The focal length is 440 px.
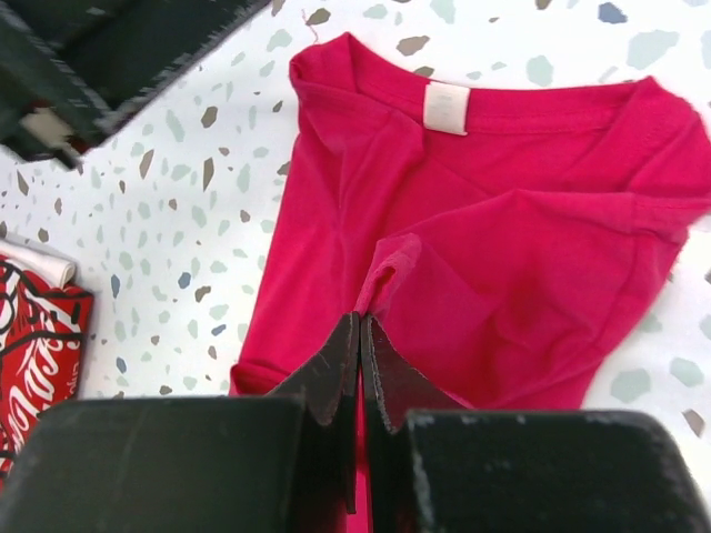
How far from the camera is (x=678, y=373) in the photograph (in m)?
0.220

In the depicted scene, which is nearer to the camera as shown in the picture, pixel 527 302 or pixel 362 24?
pixel 527 302

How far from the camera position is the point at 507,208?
238mm

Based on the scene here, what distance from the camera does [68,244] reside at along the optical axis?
0.431m

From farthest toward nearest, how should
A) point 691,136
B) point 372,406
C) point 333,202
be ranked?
1. point 333,202
2. point 691,136
3. point 372,406

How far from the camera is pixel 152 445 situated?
3.2 centimetres

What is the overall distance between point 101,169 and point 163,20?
1.088 ft

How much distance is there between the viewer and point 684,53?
0.711 feet

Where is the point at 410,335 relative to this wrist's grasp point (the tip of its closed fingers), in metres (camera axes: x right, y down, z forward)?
(0.028, 0.018, 0.100)

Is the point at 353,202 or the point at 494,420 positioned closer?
the point at 494,420

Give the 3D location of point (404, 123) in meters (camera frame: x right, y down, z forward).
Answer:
(0.024, -0.090, 0.262)

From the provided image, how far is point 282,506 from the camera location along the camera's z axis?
0.031m

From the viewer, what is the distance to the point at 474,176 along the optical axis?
25.8 centimetres

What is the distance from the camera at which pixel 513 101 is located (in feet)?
0.811

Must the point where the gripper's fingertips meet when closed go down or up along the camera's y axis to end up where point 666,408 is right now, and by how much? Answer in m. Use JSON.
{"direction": "down", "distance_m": 0.052}

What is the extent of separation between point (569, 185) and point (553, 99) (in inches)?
1.91

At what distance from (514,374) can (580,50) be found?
0.596 feet

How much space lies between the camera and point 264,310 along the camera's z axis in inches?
12.57

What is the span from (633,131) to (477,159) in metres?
0.080

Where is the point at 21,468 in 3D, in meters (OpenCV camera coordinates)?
(-0.024, 0.014, 0.031)

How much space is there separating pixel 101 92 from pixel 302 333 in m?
0.209

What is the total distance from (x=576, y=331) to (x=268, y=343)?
0.205 metres

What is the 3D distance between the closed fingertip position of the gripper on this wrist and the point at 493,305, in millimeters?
123

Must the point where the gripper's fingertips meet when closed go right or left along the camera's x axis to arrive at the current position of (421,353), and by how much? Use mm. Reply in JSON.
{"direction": "right", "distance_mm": 34}

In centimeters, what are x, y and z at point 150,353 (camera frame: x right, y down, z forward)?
(-18.9, 7.1, 38.3)

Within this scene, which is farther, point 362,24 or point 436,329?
point 362,24

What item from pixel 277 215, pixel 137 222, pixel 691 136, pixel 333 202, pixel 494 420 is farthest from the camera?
pixel 137 222
